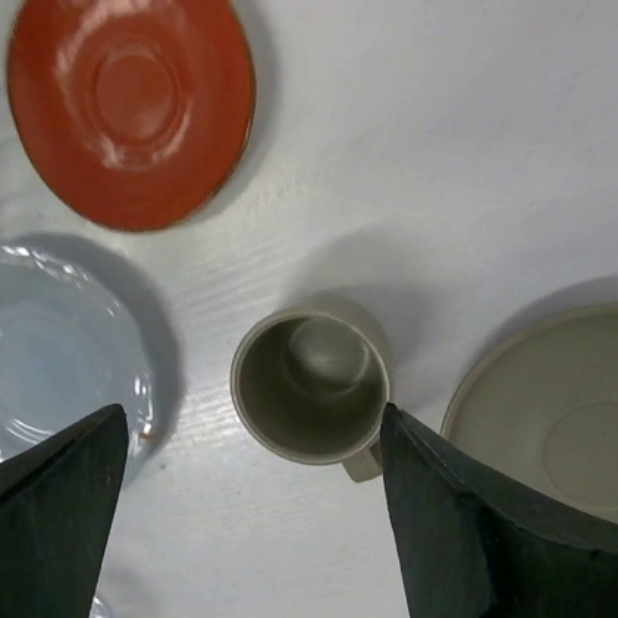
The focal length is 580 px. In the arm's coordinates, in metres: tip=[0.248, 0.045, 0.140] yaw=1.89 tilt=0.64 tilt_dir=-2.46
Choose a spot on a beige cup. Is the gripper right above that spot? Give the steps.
Beige cup: at (310, 370)
Going straight down, the gripper lands at: (334, 315)
Gap right in the picture ≈ -0.011 m
Gap up in the picture ≈ -0.028 m
Picture right, in the arm's axes = (cos(yaw), sin(yaw)) = (cos(1.89), sin(1.89)) = (-0.314, 0.949)
Picture up, in the arm's axes = (-sin(yaw), cos(yaw)) = (-0.949, -0.314)
Move = gap right × picture right + gap up × picture up = -0.011 × (-0.314, 0.949) + (-0.028) × (-0.949, -0.314) = (0.030, -0.002) m
Target = tip + move = (0.248, 0.045) + (0.030, -0.002) = (0.278, 0.043) m
Distance to move = √(0.030² + (-0.002)²) = 0.030 m
Lined up (within 0.02 m)? 0.030 ≥ 0.02, so no
